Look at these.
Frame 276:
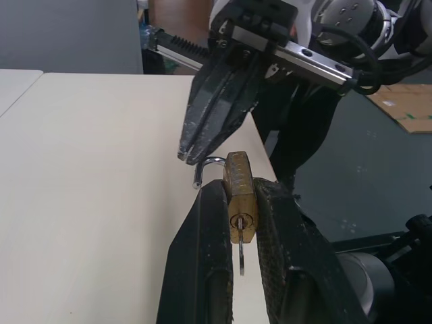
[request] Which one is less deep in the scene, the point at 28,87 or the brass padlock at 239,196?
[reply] brass padlock at 239,196
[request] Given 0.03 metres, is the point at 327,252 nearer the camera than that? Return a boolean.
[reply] false
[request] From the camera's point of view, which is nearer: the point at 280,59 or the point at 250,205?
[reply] point at 250,205
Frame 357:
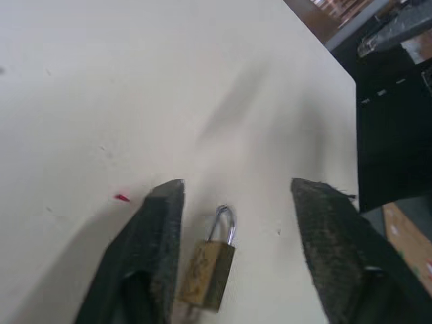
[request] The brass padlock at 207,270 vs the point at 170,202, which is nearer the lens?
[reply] point at 170,202
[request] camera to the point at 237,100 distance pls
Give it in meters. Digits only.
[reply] 0.198
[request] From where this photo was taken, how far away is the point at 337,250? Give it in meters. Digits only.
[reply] 0.067
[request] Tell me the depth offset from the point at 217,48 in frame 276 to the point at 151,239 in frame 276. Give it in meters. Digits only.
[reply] 0.103
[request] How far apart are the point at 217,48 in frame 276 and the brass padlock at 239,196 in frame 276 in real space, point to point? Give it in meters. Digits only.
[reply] 0.091
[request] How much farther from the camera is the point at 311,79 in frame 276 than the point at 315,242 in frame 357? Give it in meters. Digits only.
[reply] 0.067
